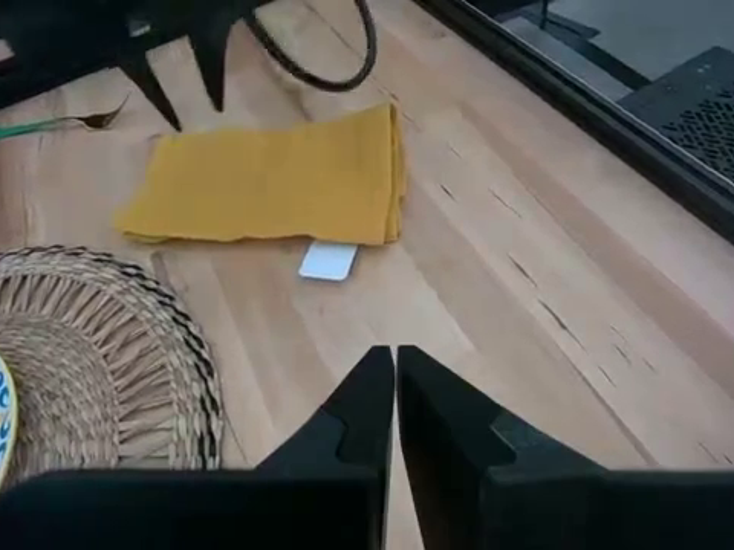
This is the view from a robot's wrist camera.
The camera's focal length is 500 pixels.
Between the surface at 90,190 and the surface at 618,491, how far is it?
It's about 20 in.
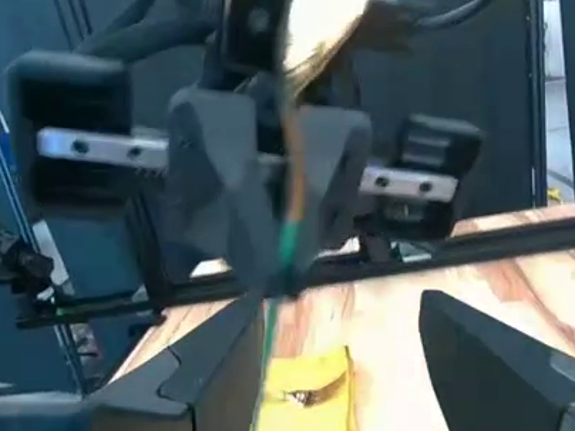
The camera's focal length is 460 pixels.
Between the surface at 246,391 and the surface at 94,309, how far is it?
It's about 31 in.
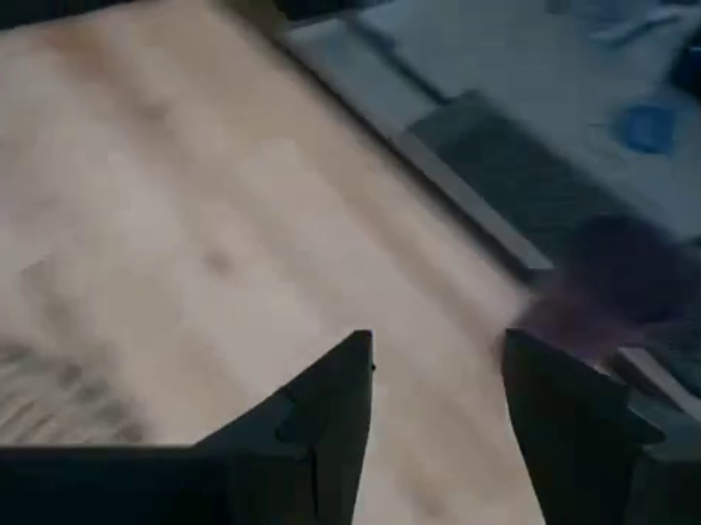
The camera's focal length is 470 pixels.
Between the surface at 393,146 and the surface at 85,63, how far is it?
It's about 15 in.
